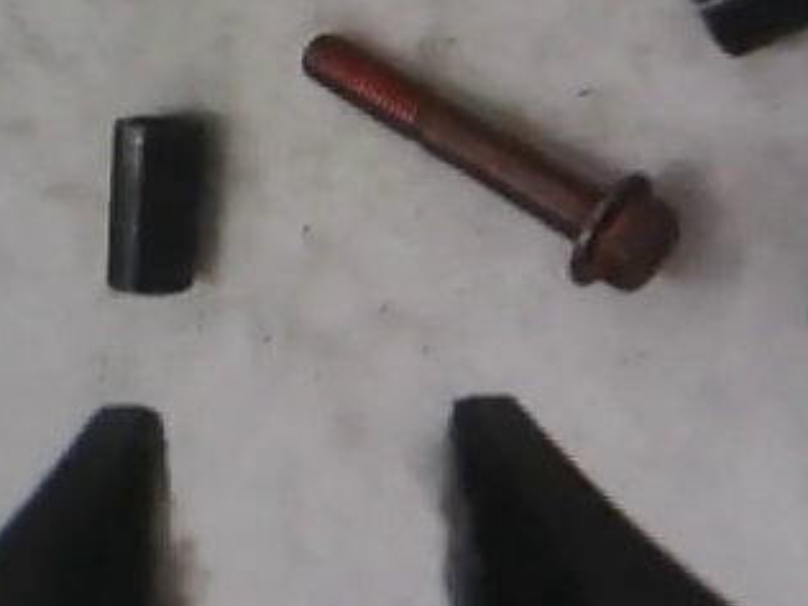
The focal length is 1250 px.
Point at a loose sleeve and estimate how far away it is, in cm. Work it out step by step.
Pixel: (152, 205)
Edges: (152, 295), (162, 117)
Size in pixels = √((162 - 152)² + (295 - 117)²) = 178 px
Actual size ≈ 3.6 cm
Depth = focal length · actual size / size in pixels = 1250 · 3.6 / 178 = 25.3 cm
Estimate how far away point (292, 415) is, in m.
0.25
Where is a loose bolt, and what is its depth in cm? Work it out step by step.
Pixel: (489, 157)
Edges: (356, 109), (666, 256)
Size in pixels = √((666 - 356)² + (256 - 109)²) = 343 px
Actual size ≈ 6.1 cm
Depth = focal length · actual size / size in pixels = 1250 · 6.1 / 343 = 22.2 cm
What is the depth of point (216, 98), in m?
0.26
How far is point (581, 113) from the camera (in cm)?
21.6
